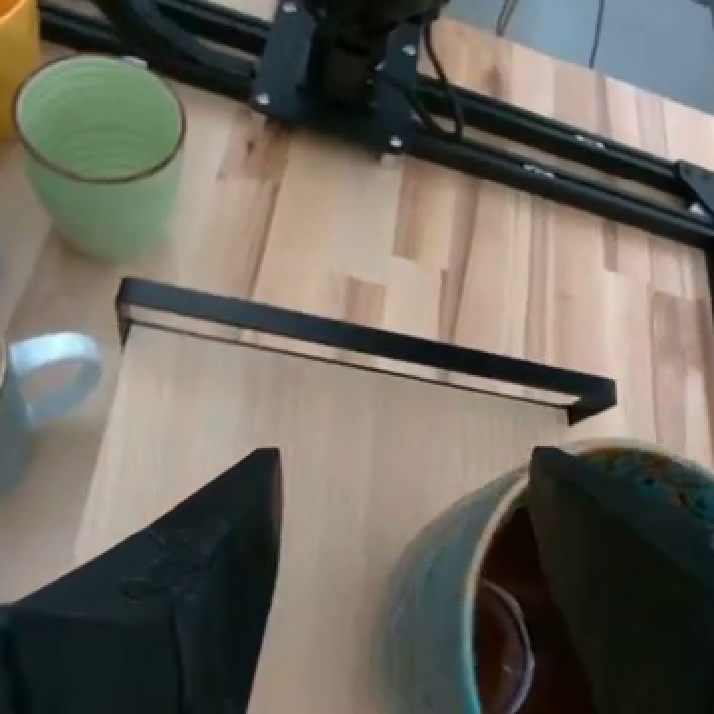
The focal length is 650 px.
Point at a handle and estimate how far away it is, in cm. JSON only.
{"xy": [46, 350], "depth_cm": 28.8}
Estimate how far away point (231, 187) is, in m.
0.472
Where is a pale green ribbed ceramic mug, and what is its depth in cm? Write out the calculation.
Position in the image: (100, 112)
Edge pixels: (85, 55), (133, 255)
Span in the image = sqrt((133 - 85)**2 + (255 - 55)**2) = 206 px
Physical span ~ 11.6 cm
Depth = focal length * physical span / span in the image = 650 * 11.6 / 206 = 36.6 cm
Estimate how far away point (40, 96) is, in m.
0.341
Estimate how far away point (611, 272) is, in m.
0.545
